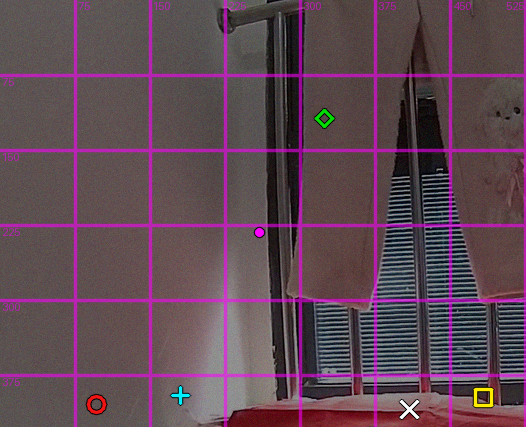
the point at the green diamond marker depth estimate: 43.4 inches
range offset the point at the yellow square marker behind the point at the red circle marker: 9.5 inches
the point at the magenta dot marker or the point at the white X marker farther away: the point at the magenta dot marker
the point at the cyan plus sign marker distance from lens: 38.8 inches
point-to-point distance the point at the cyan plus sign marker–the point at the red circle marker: 9.3 inches
